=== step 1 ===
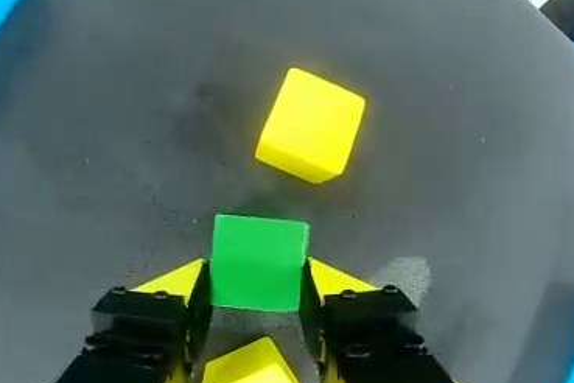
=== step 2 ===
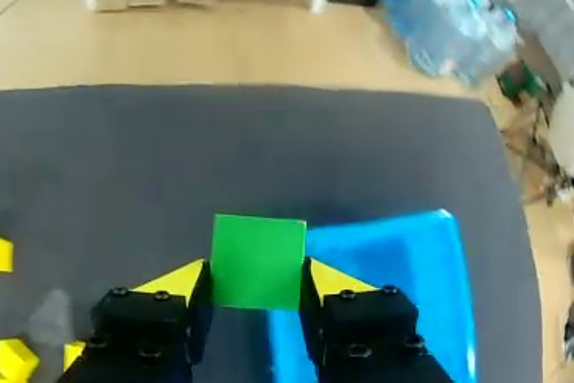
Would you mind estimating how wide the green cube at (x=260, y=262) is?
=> approximately 3.5 centimetres
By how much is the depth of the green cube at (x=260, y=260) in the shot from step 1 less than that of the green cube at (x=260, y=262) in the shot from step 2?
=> 2.0 centimetres
